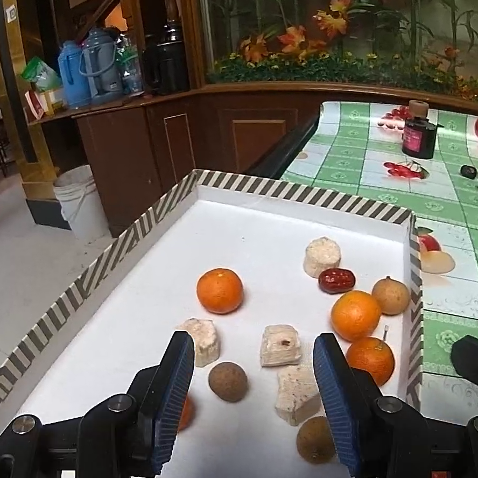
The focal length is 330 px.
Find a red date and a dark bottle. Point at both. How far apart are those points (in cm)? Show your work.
Red date: pixel (336, 280), depth ~ 23.9 cm
Dark bottle: pixel (418, 132), depth ~ 44.7 cm
Offset across the image ~ 29.6 cm
Depth offset = 44.7 - 23.9 = 20.8 cm
Total distance = sqrt(offset across the image**2 + depth offset**2) = sqrt(29.6**2 + 20.8**2) = 36.2 cm
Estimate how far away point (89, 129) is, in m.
1.33
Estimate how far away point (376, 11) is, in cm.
91.5
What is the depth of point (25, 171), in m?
1.73
